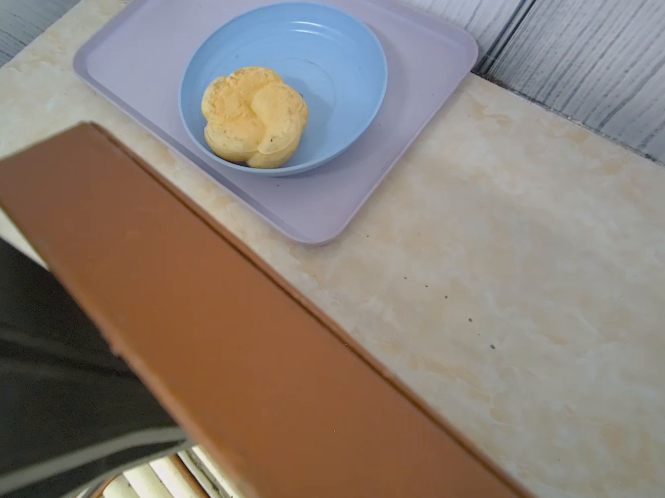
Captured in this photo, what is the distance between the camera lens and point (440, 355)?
0.851ft

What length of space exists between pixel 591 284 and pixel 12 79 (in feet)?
2.037

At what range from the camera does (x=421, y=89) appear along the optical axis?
345 mm

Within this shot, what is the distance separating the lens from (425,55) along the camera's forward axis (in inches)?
14.18

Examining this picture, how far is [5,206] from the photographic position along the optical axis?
0.063 metres

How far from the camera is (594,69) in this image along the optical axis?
329mm

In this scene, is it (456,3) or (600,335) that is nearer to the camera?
(600,335)

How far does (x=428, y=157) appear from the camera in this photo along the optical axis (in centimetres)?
32.0

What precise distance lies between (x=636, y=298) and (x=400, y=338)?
6.70 inches

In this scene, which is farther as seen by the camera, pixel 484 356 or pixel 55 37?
pixel 55 37

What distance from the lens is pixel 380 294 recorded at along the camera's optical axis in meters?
0.275

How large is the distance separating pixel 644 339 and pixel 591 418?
0.221ft

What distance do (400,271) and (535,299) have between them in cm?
9.8

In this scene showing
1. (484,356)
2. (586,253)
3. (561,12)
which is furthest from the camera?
(561,12)

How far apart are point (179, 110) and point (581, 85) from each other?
0.360m

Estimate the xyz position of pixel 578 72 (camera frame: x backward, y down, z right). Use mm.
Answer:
(-336, -140, 207)

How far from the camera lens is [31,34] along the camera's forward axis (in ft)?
1.303

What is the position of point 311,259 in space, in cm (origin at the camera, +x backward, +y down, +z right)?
(-28.4, 1.0, -1.9)

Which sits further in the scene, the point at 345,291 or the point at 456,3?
the point at 456,3

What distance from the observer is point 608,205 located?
0.307 m

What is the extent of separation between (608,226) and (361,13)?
29.8 centimetres

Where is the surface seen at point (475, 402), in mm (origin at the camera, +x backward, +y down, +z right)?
(-248, 102, 99)

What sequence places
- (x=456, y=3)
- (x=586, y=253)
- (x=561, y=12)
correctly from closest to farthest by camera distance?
(x=586, y=253)
(x=561, y=12)
(x=456, y=3)
